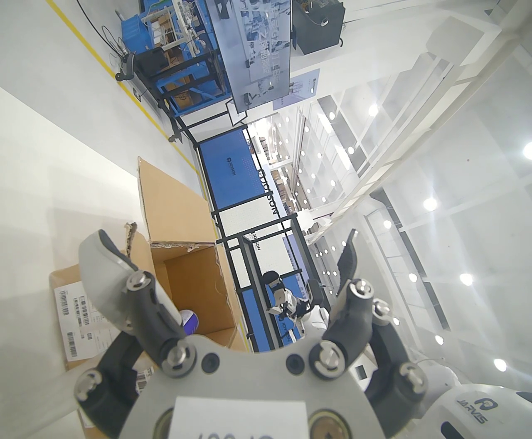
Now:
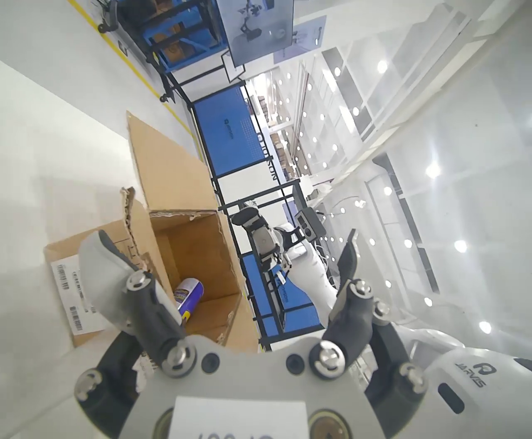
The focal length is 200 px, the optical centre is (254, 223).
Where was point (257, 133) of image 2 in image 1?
[258, 170]
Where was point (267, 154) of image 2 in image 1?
[268, 189]
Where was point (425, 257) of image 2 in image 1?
[431, 291]
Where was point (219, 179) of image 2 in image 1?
[221, 213]
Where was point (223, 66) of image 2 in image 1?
[227, 112]
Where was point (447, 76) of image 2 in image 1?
[435, 116]
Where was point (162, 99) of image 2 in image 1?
[170, 139]
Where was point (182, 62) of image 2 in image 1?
[190, 108]
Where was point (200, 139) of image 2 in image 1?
[203, 175]
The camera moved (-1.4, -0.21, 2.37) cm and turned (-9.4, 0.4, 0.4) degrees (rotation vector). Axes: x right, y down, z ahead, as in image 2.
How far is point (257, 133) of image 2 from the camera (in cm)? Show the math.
Same point in image 1: (258, 170)
Lens distortion: small
Corrected for the turn = (258, 170) rotated by (9.4, -0.4, -0.4) degrees = (256, 133)
Disparity in x = 256 - 257 = -1 px, too small to triangulate
Depth ≈ 341.1 cm
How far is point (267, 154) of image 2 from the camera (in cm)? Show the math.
Same point in image 1: (268, 189)
Lens distortion: small
Corrected for the turn = (268, 189) rotated by (9.4, -0.4, -0.4) degrees = (267, 154)
Disparity in x = 267 - 267 = 0 px, too small to triangulate
Depth ≈ 336.6 cm
